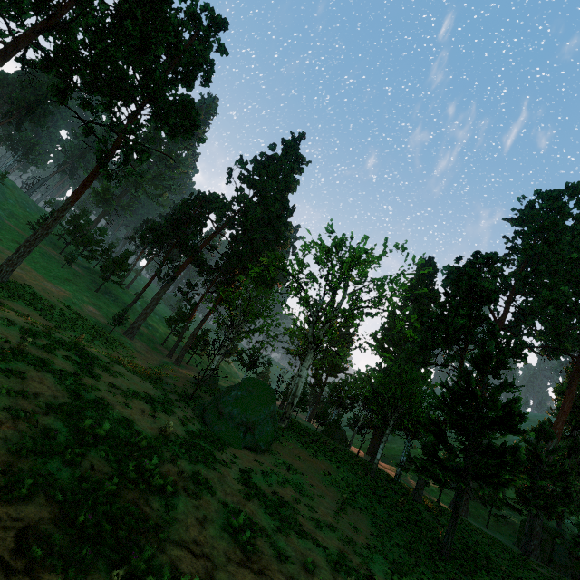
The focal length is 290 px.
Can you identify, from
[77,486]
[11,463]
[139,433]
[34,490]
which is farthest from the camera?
[139,433]

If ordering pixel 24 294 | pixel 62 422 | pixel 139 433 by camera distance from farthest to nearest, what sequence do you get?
pixel 24 294, pixel 139 433, pixel 62 422

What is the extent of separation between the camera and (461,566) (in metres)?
17.6

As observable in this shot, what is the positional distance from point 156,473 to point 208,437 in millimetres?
8884

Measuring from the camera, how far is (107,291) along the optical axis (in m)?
51.5

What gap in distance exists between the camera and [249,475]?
666 inches

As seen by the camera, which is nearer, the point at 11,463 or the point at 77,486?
the point at 11,463

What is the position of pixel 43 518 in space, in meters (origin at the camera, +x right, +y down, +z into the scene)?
(-5.55, 5.14, 6.52)

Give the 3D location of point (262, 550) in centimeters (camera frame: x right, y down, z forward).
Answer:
(-100, 939, 1045)

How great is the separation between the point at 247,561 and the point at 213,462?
6.31 meters

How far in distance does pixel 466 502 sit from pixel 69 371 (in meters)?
42.5

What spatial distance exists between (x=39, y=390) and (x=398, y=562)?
63.8 feet

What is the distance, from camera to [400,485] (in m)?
25.9

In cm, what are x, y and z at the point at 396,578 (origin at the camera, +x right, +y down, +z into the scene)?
(509, 1380, 1387)

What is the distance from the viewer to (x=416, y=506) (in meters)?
23.1

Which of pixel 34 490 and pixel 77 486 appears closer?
pixel 34 490

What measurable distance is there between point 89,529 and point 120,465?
3159mm

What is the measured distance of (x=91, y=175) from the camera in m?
28.0

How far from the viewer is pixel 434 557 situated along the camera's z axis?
17.3 m

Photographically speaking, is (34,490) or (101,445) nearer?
(34,490)

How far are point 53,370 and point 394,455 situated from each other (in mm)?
61787

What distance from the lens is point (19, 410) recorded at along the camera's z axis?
9.52 meters

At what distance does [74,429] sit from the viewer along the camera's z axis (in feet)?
33.7
